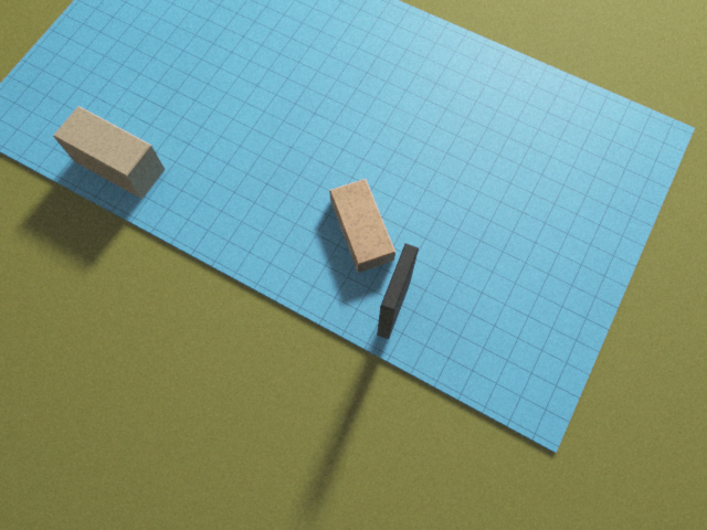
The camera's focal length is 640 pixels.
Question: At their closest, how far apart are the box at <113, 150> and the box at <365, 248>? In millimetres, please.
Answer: 116

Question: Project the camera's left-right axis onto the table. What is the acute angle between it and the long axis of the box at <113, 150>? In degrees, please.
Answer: 30

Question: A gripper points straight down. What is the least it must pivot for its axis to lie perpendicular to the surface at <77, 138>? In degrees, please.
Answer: 0

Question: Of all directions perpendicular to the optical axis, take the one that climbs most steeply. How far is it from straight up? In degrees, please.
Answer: 70

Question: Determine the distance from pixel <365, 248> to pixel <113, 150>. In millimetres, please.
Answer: 172

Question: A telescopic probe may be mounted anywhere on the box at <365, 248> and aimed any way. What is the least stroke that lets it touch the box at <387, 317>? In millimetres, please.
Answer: 13

